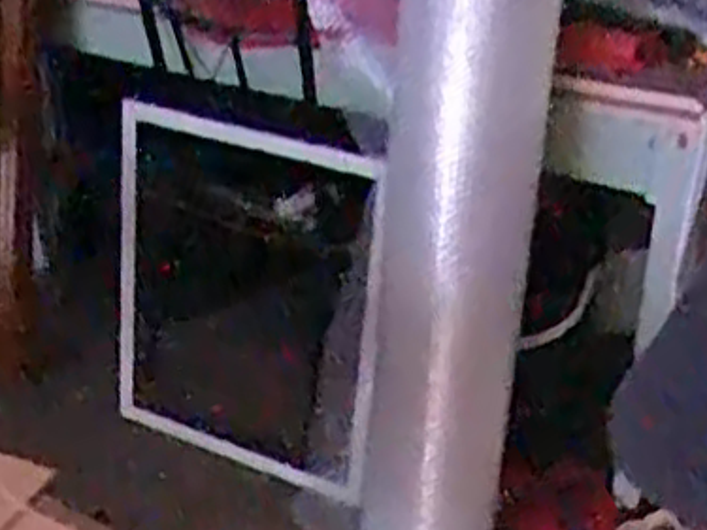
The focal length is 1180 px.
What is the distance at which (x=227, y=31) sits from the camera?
1.958 m

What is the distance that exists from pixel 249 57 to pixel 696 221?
31.35 inches

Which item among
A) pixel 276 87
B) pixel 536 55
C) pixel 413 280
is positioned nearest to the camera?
pixel 536 55

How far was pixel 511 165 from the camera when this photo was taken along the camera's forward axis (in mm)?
1670

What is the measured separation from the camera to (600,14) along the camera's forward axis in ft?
5.832

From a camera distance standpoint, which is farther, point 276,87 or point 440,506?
point 276,87

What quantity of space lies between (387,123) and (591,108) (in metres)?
0.300

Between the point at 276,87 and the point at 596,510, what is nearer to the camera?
the point at 596,510

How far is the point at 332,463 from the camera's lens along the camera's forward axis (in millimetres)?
1927

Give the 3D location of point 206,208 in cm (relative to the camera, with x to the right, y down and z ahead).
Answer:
(-25.1, -9.6, 200.7)

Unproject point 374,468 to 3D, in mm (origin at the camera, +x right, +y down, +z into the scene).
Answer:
(34, 339, 1974)

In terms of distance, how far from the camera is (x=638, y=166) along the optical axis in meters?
1.758

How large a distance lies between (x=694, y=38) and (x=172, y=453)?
108.7cm

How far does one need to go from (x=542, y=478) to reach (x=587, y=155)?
51.0 centimetres

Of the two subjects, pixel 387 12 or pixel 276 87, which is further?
pixel 276 87

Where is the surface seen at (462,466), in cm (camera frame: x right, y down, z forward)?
(16.3, 30.1, 177.4)

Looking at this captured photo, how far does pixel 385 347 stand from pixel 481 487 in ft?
0.865

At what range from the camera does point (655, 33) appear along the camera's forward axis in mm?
1802

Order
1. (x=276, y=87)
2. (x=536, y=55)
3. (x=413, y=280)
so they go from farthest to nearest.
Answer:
1. (x=276, y=87)
2. (x=413, y=280)
3. (x=536, y=55)

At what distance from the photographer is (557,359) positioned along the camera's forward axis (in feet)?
6.017

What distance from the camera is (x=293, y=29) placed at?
2.101 metres

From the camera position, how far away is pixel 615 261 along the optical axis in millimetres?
1832

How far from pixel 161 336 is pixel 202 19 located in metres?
0.527
